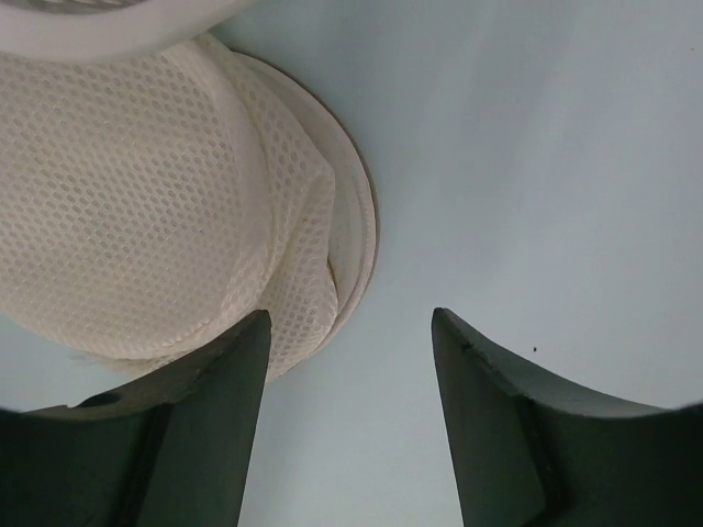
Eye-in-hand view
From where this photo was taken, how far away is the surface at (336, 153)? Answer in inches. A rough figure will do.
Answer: Around 7 inches.
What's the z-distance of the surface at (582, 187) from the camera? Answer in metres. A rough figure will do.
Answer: Around 0.18 metres.
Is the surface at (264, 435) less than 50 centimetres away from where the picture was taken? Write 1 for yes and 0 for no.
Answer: 1
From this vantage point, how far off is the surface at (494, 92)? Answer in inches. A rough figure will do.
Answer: Around 7 inches.
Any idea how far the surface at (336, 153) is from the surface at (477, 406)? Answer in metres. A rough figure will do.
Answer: Around 0.13 metres.
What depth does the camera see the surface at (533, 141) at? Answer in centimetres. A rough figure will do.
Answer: Around 18 centimetres.
